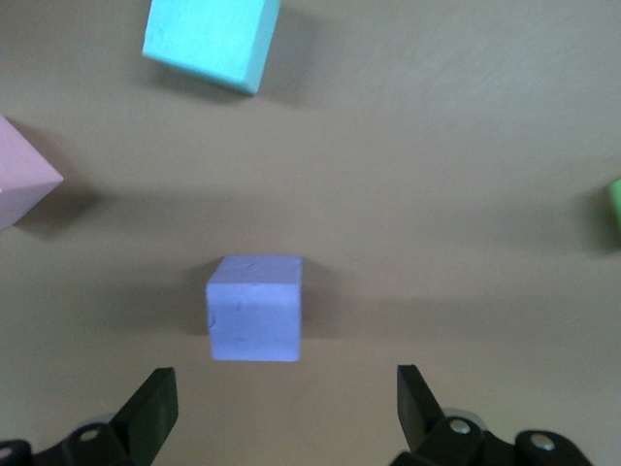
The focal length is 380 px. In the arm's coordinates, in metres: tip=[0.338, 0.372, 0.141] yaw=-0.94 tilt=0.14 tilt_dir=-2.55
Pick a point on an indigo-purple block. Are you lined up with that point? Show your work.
Indigo-purple block: at (253, 290)
Where the gripper would land: (294, 301)
Offset right in the image ≈ -0.025 m
Offset up in the image ≈ 0.006 m
Image right, in the arm's axes = (cos(yaw), sin(yaw)) = (cos(-0.94), sin(-0.94)) = (0.590, -0.808)
Image up, in the arm's axes = (-sin(yaw), cos(yaw)) = (0.808, 0.590)
Move = offset right × image right + offset up × image up = -0.025 × (0.590, -0.808) + 0.006 × (0.808, 0.590) = (-0.010, 0.024) m
New position = tip + move = (0.338, 0.372) + (-0.010, 0.024) = (0.328, 0.396) m
Length of the move = √((-0.010)² + 0.024²) = 0.026 m
Lined up (within 0.02 m)? 0.026 ≥ 0.02, so no
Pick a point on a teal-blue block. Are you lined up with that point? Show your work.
Teal-blue block: at (214, 39)
Where the gripper would land: (294, 301)
Offset right in the image ≈ -0.039 m
Offset up in the image ≈ 0.150 m
Image right, in the arm's axes = (cos(yaw), sin(yaw)) = (cos(-0.94), sin(-0.94)) = (0.590, -0.808)
Image up, in the arm's axes = (-sin(yaw), cos(yaw)) = (0.808, 0.590)
Move = offset right × image right + offset up × image up = -0.039 × (0.590, -0.808) + 0.150 × (0.808, 0.590) = (0.098, 0.120) m
New position = tip + move = (0.338, 0.372) + (0.098, 0.120) = (0.436, 0.492) m
Length of the move = √(0.098² + 0.120²) = 0.155 m
Lined up (within 0.02 m)? 0.155 ≥ 0.02, so no
